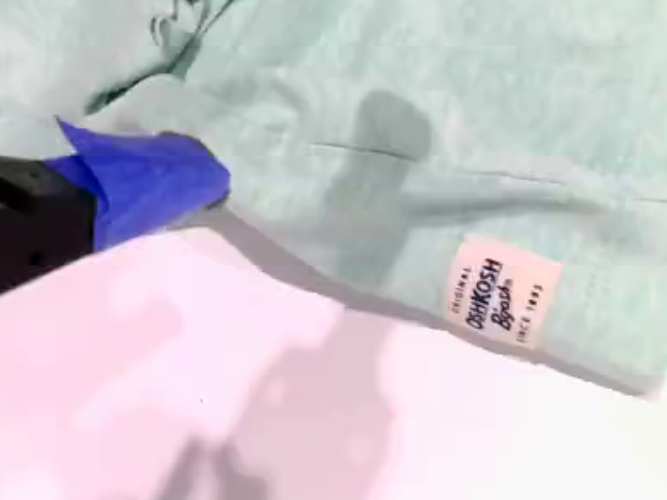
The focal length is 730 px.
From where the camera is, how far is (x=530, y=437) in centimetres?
15.6

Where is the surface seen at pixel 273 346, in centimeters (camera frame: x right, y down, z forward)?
(-1.5, 2.6, 18.3)

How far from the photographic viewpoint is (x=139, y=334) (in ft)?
0.66

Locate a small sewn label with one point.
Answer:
(499, 295)

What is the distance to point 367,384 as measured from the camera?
17.2 cm

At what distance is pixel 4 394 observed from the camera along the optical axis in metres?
0.22

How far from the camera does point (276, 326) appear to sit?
7.21 inches

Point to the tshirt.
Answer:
(470, 57)

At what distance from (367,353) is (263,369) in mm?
28

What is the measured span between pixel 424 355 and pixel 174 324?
0.228ft

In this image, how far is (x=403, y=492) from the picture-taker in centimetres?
16.7

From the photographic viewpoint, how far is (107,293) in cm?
20.8

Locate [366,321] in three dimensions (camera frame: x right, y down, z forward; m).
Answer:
(0.007, 0.018, 0.173)

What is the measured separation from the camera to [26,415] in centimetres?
21.9

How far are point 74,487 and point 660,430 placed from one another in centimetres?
15.0

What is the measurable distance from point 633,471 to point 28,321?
0.545 ft
